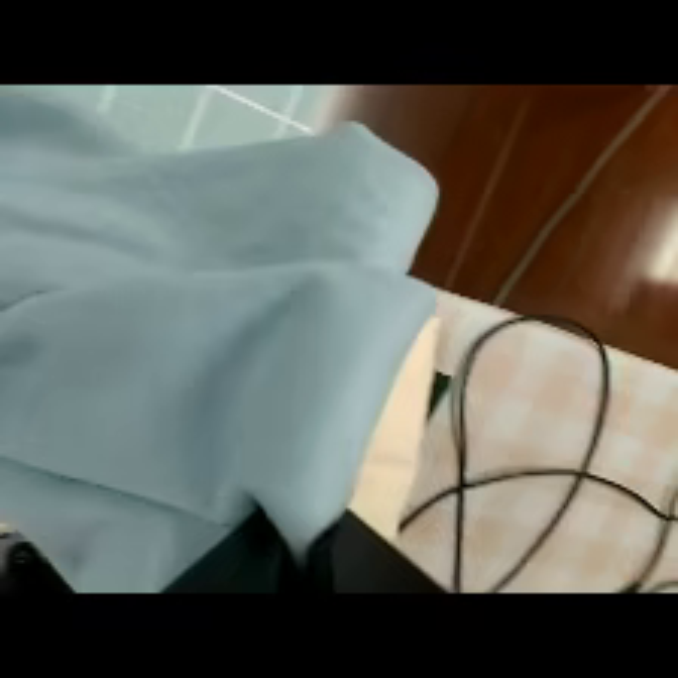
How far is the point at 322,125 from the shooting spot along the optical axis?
0.47 metres

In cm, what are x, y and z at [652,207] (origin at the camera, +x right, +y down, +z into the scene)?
(30.3, -14.4, 59.1)

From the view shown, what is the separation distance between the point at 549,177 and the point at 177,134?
0.975 feet

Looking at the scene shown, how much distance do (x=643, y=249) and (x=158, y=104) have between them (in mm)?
422

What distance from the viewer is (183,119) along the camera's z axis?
1.411 feet

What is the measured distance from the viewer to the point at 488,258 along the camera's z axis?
21.36 inches

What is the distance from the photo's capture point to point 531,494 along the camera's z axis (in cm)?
60.9

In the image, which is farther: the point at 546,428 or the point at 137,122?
the point at 546,428

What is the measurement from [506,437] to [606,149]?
247mm

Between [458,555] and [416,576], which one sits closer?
[416,576]

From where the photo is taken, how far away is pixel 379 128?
486 millimetres

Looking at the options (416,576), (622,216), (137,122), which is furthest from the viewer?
(622,216)

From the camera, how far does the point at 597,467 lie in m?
0.63

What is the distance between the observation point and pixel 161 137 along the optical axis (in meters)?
0.43

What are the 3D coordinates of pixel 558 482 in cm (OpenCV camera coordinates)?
(23.5, 9.4, 61.7)

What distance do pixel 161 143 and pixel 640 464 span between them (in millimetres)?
516

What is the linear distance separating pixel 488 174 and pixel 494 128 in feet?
0.11

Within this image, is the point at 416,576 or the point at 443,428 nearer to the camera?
the point at 416,576

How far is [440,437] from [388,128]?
23.9 cm

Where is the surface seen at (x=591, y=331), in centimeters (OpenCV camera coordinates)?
(25.5, -3.9, 59.6)

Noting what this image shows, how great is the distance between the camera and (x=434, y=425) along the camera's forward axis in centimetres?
55.2

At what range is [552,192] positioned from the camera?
0.55m

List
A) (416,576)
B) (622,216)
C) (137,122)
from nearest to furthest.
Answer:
1. (416,576)
2. (137,122)
3. (622,216)
